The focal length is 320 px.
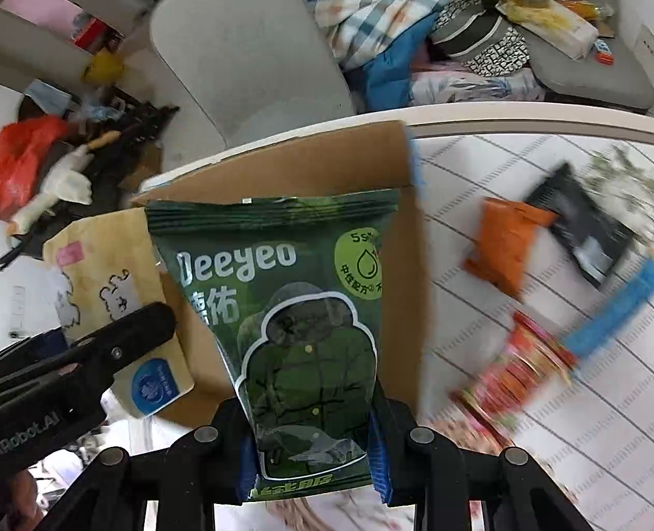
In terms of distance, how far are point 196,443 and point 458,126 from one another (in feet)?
1.256

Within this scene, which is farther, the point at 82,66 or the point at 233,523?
the point at 82,66

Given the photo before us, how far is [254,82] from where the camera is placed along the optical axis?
2.319ft

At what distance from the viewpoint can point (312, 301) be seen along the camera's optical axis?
0.084m

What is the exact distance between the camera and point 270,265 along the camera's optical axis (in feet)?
0.268

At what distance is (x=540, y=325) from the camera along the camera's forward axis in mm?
261

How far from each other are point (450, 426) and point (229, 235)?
0.296 meters

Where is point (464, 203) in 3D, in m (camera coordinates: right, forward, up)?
(0.145, 0.312, 0.067)

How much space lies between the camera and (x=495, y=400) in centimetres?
25.5

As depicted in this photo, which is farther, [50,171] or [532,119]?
[50,171]

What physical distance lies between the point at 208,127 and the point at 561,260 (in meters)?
1.719

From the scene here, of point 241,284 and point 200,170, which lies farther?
point 200,170

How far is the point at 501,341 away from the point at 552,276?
85 millimetres

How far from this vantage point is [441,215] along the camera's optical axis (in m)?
0.320

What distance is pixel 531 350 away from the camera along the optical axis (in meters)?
0.243

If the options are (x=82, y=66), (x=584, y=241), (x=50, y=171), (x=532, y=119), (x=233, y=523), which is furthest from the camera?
(x=82, y=66)

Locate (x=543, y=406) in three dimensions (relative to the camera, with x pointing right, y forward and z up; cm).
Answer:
(21.8, 24.2, -13.3)

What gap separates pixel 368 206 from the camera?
0.293 ft

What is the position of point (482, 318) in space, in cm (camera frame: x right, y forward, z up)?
(15.3, 28.5, -4.9)

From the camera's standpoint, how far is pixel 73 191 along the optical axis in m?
1.150

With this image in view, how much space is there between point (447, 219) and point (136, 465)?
32.7 cm

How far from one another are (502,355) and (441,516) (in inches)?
10.36

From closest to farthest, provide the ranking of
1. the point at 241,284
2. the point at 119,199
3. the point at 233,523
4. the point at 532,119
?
1. the point at 241,284
2. the point at 532,119
3. the point at 233,523
4. the point at 119,199
